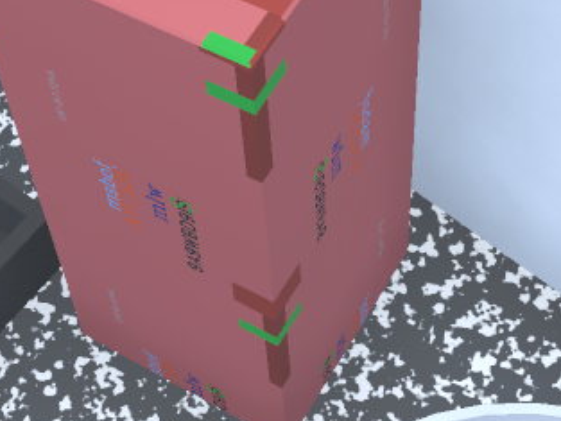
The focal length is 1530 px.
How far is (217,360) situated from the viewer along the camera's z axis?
0.425 meters

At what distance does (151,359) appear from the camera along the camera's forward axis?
0.454 meters

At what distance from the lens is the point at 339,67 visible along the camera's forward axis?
0.341m

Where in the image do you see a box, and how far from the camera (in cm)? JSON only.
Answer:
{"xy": [215, 60], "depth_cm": 29.6}

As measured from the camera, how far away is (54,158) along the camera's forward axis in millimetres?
375

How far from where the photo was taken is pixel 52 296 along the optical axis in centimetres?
47.8

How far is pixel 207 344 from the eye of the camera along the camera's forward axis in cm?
42.0

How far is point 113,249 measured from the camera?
15.82 inches

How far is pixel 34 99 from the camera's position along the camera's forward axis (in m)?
0.354
